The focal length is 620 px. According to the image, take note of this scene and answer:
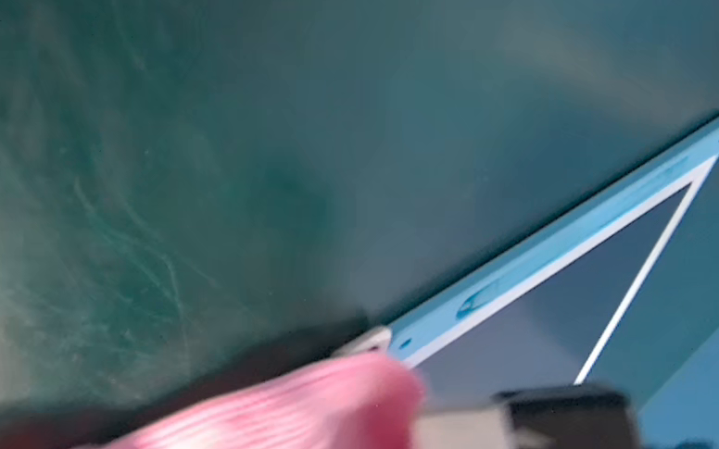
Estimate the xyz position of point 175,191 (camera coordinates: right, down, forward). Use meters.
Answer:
(-0.033, -0.006, 0.110)

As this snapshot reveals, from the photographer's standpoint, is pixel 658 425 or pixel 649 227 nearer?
pixel 649 227

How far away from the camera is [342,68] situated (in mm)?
126

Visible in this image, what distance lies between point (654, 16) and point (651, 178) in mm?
89

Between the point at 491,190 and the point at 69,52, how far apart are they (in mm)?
146

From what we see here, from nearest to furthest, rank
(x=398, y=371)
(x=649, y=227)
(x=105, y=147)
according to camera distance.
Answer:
(x=105, y=147) → (x=398, y=371) → (x=649, y=227)

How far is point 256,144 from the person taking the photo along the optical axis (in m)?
0.120

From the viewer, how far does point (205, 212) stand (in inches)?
4.70

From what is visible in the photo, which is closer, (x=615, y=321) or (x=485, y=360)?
(x=485, y=360)

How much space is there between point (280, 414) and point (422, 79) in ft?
0.281

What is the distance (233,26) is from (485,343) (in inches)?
7.84

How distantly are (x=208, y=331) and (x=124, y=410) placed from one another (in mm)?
26

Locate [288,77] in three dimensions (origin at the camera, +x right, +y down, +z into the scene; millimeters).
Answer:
(-13, -25, 117)

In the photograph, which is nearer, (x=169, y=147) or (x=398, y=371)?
(x=169, y=147)

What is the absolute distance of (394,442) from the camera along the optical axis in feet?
0.612

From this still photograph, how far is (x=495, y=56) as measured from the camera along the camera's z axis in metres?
0.164

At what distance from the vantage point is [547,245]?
255 millimetres

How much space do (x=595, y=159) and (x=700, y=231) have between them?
0.646ft

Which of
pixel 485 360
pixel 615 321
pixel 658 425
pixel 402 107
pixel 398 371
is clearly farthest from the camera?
pixel 658 425

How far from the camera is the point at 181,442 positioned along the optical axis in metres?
0.149

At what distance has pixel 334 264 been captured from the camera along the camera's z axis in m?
0.165

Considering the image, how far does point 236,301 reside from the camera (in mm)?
144

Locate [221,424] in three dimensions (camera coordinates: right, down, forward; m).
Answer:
(-0.034, 0.048, 0.156)
